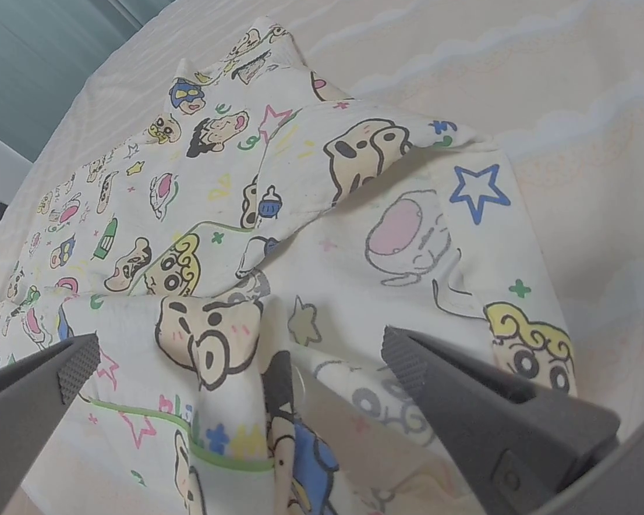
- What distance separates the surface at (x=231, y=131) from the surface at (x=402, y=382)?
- 20.4 cm
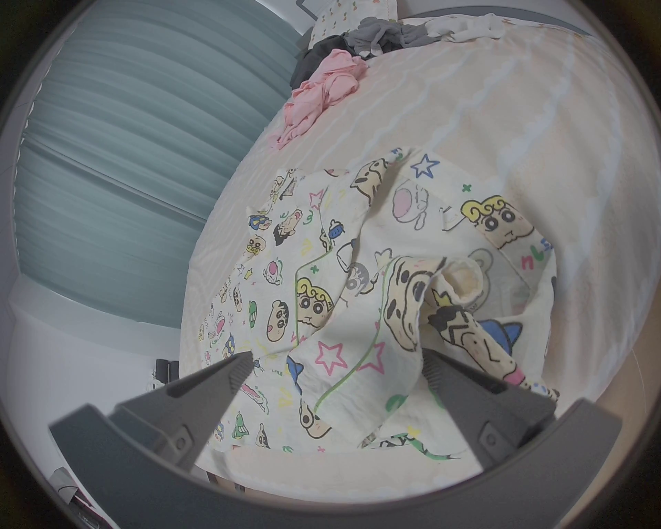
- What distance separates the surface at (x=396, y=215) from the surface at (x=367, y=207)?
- 2.7 cm
